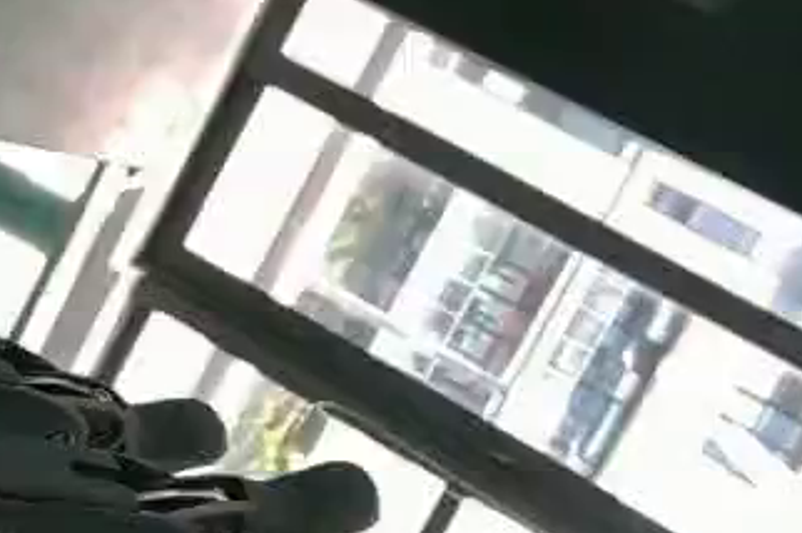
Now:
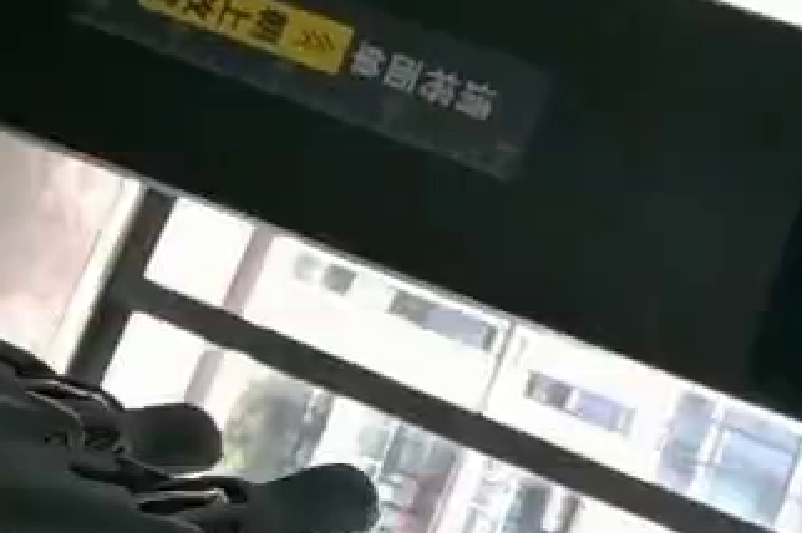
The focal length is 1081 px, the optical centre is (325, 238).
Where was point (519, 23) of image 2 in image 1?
out of view
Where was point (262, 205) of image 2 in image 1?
[434, 18]
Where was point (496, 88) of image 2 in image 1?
out of view
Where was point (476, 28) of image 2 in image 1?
out of view
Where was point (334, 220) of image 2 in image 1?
[513, 40]
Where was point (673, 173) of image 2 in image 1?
out of view
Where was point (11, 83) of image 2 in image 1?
out of view
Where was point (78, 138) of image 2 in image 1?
out of view
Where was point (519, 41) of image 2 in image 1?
out of view
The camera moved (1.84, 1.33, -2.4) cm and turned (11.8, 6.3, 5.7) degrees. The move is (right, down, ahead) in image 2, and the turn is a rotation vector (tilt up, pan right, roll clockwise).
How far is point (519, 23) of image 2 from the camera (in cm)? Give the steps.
In image 1: out of view, so can't triangulate
Depth by eye: about 44.5 cm
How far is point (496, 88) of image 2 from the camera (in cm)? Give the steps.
In image 1: out of view, so can't triangulate
Depth by eye: about 44.1 cm
